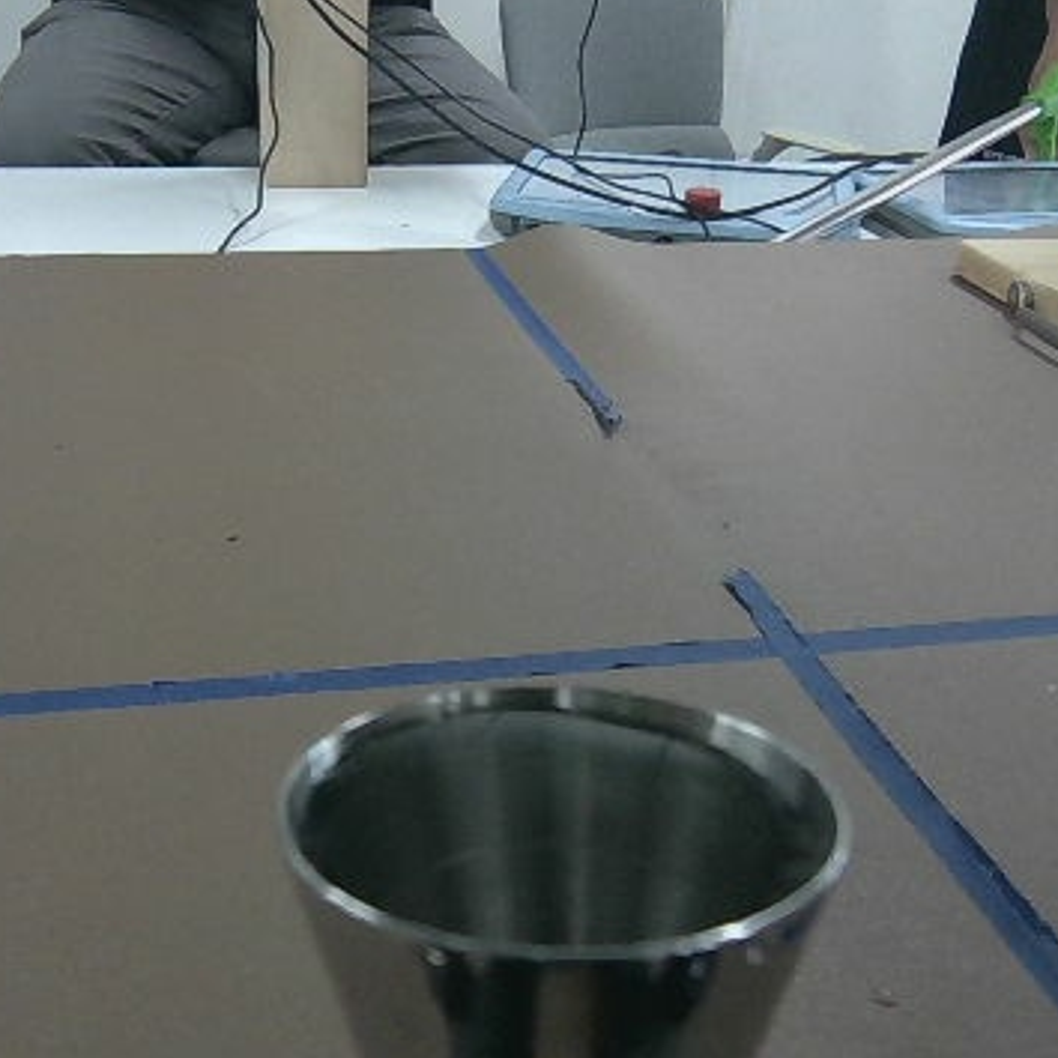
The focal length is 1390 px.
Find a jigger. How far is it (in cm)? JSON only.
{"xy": [566, 883], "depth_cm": 15.7}
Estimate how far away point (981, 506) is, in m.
0.460
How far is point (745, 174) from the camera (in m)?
1.254
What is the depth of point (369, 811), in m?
0.150
